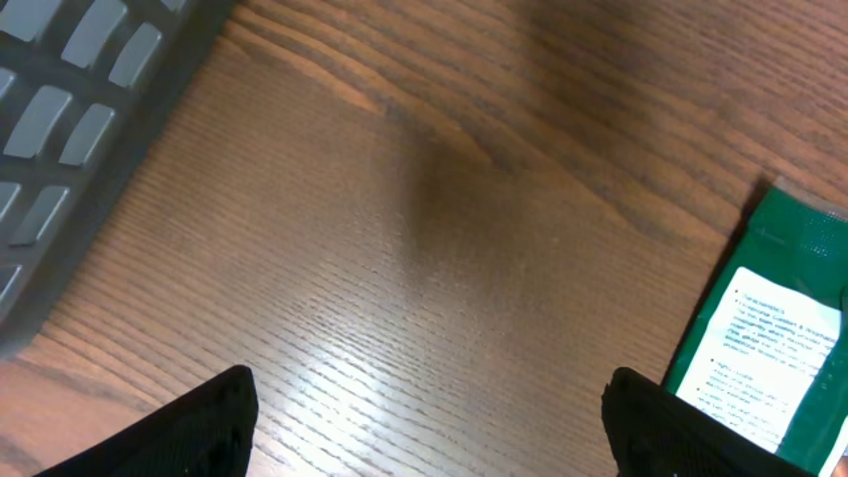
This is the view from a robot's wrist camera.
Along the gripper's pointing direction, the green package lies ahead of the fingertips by 8.4 centimeters.
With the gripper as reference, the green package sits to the right.
